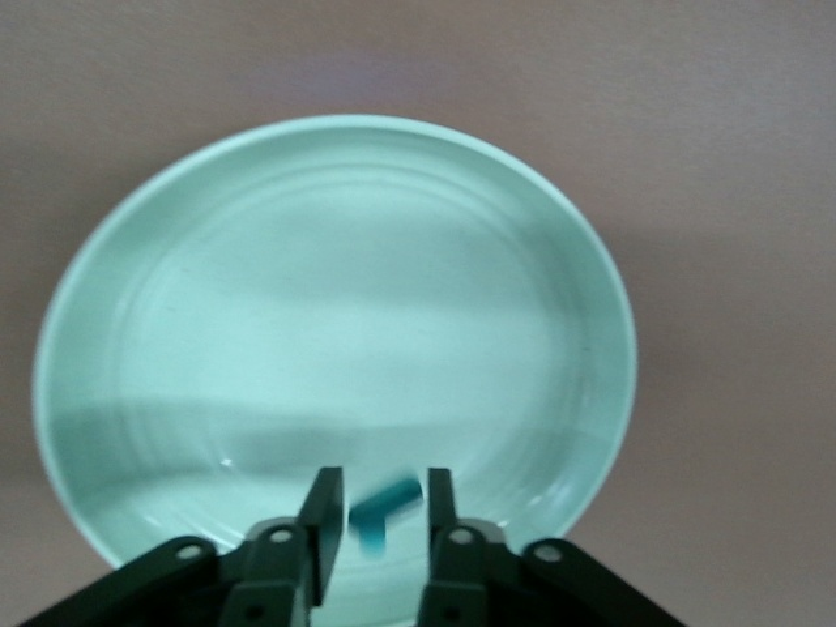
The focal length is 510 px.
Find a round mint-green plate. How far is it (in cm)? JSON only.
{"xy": [367, 294], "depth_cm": 17.6}
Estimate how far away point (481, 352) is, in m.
0.191
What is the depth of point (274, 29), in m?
0.151
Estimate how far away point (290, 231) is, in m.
0.163
